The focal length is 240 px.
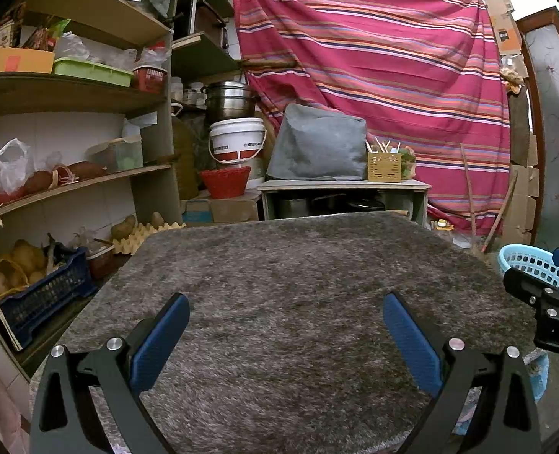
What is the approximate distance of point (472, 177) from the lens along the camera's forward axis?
1198mm

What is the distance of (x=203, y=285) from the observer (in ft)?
1.229

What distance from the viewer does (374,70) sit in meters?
1.102

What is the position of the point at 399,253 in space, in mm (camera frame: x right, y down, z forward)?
(233, 51, 418)

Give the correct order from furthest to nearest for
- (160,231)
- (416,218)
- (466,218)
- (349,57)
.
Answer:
(466,218)
(349,57)
(416,218)
(160,231)

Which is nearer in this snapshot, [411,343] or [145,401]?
[411,343]

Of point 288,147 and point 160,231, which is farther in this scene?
point 288,147

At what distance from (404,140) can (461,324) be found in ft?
4.306

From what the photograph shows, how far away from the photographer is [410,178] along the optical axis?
107.5 centimetres

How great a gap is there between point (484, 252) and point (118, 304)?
2.006 meters

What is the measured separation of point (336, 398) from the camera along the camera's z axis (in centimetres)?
16.2

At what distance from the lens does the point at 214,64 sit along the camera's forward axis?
111.0 centimetres

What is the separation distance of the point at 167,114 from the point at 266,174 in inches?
24.91

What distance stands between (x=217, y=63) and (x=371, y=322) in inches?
56.95

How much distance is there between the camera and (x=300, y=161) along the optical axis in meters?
1.133

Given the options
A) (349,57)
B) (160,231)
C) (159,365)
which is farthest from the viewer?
(349,57)

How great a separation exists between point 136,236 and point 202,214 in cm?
30.3

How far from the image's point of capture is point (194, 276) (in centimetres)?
40.4

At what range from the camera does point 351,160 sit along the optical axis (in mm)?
1016

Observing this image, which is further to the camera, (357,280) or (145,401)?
(357,280)

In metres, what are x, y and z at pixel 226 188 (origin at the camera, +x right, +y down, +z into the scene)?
(-0.231, -0.169, 1.010)

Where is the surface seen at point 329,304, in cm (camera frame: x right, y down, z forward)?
(6.7, 10.4, 30.1)

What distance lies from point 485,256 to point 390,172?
1.108m
